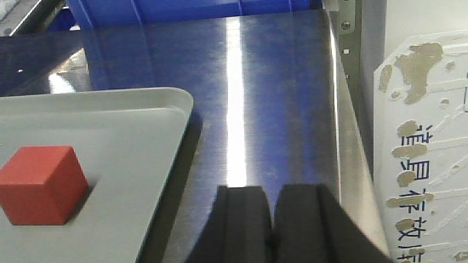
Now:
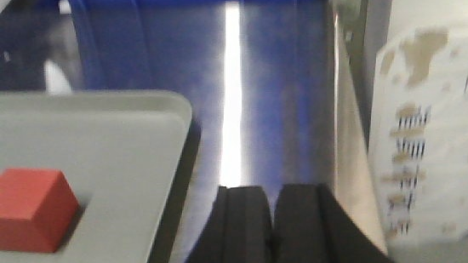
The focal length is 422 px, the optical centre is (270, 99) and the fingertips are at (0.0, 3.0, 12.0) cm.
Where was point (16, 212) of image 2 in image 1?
[30, 178]
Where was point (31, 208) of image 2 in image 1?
[44, 175]
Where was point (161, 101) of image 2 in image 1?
[163, 95]
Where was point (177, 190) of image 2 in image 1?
[177, 174]
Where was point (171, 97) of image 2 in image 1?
[173, 91]
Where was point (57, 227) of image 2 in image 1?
[68, 199]
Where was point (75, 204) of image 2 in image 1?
[84, 182]
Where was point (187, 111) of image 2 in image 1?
[188, 103]
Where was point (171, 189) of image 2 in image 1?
[171, 170]
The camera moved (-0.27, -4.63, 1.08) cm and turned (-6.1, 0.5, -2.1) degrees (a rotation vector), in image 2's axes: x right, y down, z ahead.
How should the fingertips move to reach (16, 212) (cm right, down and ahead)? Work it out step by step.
In image 1: (30, 178)
Lens distortion: small
With the camera's turn undone = (30, 178) rotated by (6.1, -0.5, 2.1) degrees = (26, 124)
Disparity in y = 124 - 212 = -88 px
Pixels from centre = 124 - 99 = 25 px
Depth = (focal length * move down - pixels from centre * move ahead) / disparity = (422 * (-4.63) - 25 * 1.08) / (-88) = (-1953.86 - 27) / (-88) = -1980.86 / (-88) = 22.5 cm
Right of the camera ~ -13.3 cm
Down from the camera ~ 5.9 cm
From the fingertips = (right, down, depth) - fingertips = (-13.3, 5.9, 22.5) - (0.0, 3.0, 12.0) = (-13.3, 2.9, 10.5) cm
Would the fingertips close on that exact spot? no
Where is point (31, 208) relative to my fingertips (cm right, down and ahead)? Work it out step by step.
In image 1: (44, 175)
Lens distortion: small
With the camera's turn undone = (44, 175) rotated by (6.1, -0.5, 2.1) degrees = (40, 121)
Disparity in y = 121 - 208 = -87 px
Pixels from centre = 121 - 99 = 22 px
Depth = (focal length * move down - pixels from centre * move ahead) / disparity = (422 * (-4.63) - 22 * 1.08) / (-87) = (-1953.86 - 23.76) / (-87) = -1977.62 / (-87) = 22.7 cm
Right of the camera ~ -12.7 cm
Down from the camera ~ 5.7 cm
From the fingertips = (right, down, depth) - fingertips = (-12.7, 5.7, 22.7) - (0.0, 3.0, 12.0) = (-12.7, 2.7, 10.7) cm
Would the fingertips close on that exact spot? no
